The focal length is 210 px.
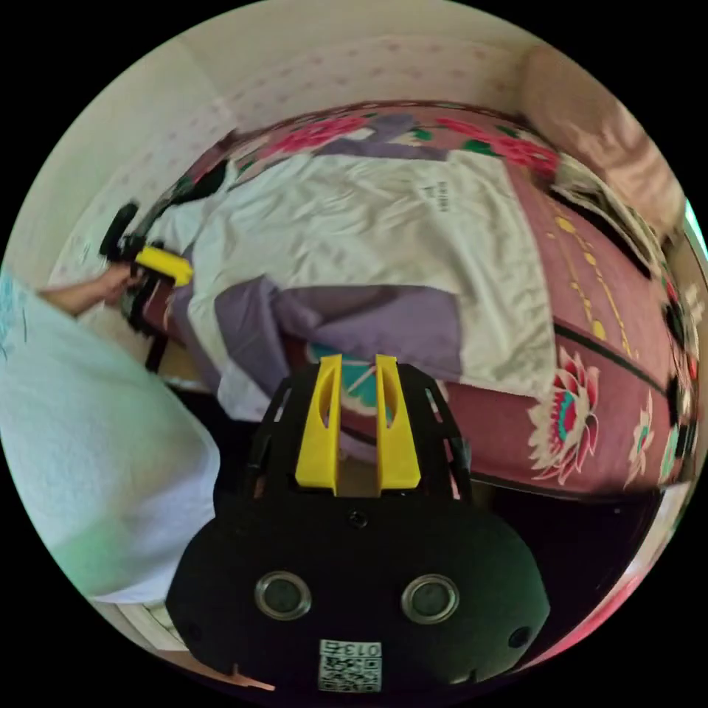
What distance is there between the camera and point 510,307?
0.272 metres

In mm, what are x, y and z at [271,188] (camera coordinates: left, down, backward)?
(245, -500, -452)

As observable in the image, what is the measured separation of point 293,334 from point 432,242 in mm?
297

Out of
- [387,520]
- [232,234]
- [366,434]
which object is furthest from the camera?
[232,234]

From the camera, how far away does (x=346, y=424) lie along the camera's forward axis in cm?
30.6

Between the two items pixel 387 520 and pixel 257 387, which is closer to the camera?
pixel 387 520

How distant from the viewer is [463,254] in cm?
30.1

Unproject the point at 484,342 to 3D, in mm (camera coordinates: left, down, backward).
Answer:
(-196, -25, -277)

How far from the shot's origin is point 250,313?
0.353 meters

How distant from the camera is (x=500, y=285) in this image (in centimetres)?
27.9

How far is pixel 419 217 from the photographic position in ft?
1.107

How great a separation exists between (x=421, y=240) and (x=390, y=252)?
63 mm

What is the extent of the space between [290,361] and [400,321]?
0.641 ft

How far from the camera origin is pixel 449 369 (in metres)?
0.284

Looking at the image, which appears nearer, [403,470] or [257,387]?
[403,470]

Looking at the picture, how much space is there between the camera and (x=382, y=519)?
0.145ft

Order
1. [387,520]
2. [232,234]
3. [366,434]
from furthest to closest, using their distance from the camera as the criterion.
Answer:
[232,234], [366,434], [387,520]

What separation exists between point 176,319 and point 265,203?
413 millimetres

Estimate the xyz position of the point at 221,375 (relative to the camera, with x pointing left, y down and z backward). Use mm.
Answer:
(285, 35, -386)

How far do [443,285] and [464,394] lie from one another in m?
0.173

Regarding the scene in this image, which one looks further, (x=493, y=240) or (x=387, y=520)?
(x=493, y=240)

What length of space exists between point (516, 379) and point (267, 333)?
16.07 inches

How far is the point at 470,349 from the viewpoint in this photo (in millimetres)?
281
